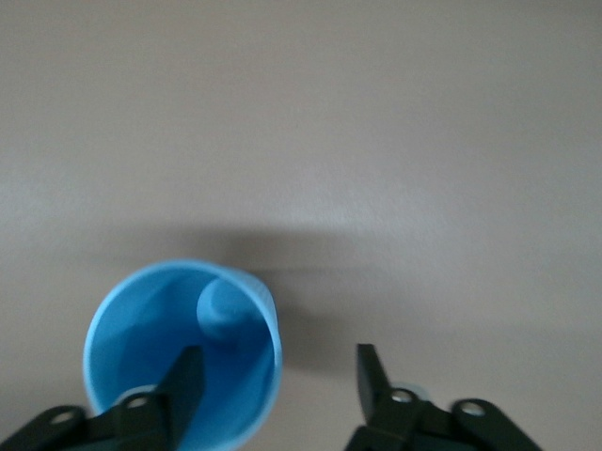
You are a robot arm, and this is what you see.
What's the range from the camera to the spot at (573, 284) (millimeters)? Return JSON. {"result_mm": 250}
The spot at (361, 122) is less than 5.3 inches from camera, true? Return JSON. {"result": false}
